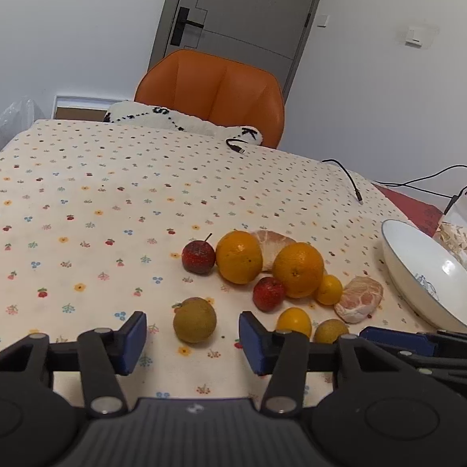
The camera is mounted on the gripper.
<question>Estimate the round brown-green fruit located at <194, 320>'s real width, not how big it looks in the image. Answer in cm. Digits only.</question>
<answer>2.4</answer>
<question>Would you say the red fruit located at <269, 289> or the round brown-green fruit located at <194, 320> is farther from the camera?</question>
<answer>red fruit</answer>
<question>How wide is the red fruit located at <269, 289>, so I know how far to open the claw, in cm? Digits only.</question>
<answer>2.5</answer>
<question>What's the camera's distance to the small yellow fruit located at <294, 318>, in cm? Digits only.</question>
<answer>18.6</answer>
